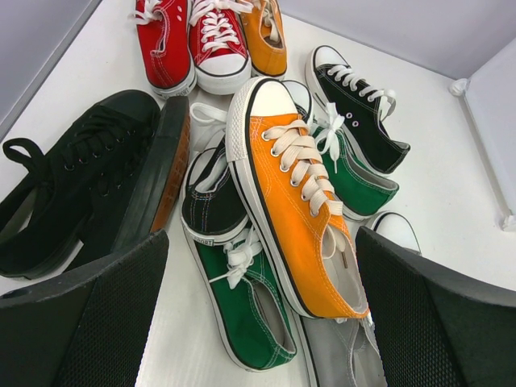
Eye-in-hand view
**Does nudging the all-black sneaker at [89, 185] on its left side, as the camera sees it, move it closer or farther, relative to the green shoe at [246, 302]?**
Closer.

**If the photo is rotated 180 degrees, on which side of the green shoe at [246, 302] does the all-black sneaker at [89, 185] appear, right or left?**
Right.

